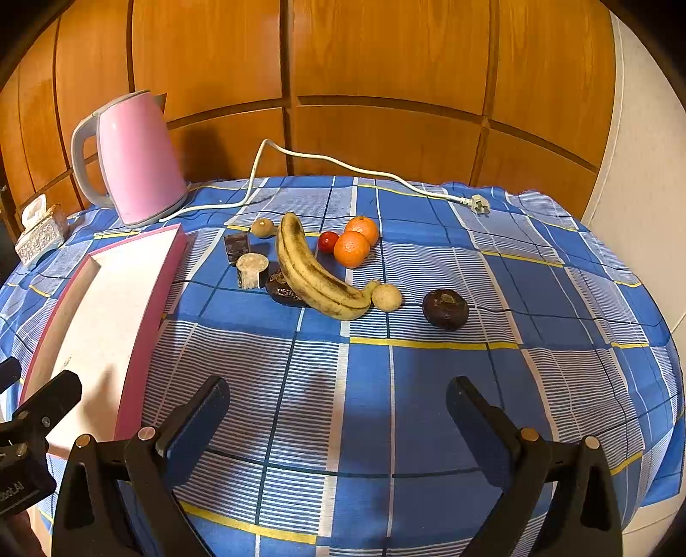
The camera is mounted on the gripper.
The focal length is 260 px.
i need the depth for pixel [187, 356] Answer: About 189 millimeters
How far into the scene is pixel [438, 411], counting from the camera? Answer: About 167 millimeters
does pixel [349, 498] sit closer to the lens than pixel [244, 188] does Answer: Yes
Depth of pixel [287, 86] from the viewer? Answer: About 363 millimeters
